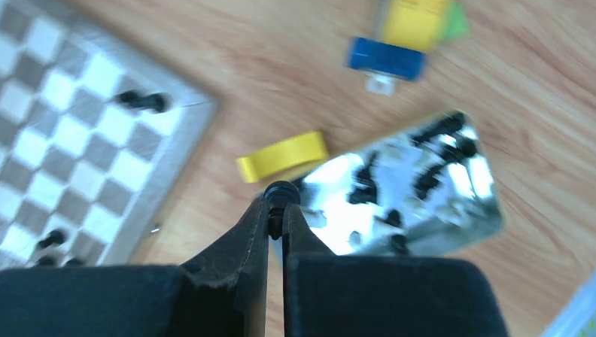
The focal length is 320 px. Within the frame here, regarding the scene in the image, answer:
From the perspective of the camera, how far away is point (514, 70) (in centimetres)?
29.6

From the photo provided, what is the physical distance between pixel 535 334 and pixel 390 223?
19.7 cm

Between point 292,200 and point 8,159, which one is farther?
point 8,159

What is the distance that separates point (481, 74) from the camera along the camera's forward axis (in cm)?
29.7

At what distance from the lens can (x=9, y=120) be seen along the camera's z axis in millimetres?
286

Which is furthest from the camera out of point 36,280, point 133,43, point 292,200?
point 133,43

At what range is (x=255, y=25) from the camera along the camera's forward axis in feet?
0.962

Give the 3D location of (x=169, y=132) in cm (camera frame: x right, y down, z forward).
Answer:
(-11.5, -3.3, 28.6)

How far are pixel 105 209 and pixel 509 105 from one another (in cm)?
39.0

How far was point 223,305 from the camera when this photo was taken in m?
0.055

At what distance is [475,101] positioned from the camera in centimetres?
30.1

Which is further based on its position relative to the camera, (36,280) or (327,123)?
(327,123)

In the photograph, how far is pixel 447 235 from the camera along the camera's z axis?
0.312 m

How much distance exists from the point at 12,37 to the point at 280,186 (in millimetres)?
291

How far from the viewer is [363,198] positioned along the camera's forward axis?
30.9cm

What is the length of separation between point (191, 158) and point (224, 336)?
27.2 cm

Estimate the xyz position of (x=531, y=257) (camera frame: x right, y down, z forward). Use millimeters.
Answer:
(233, 89, 326)

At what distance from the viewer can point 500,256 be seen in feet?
1.070

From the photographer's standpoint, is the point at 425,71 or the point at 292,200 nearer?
the point at 292,200

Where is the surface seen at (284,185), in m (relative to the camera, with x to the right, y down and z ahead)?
(-0.007, 0.009, 0.168)

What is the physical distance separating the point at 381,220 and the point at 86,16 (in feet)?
1.112

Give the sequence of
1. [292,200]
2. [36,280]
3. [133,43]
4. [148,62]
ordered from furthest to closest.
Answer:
[133,43] → [148,62] → [292,200] → [36,280]

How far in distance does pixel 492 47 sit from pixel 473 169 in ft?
0.368
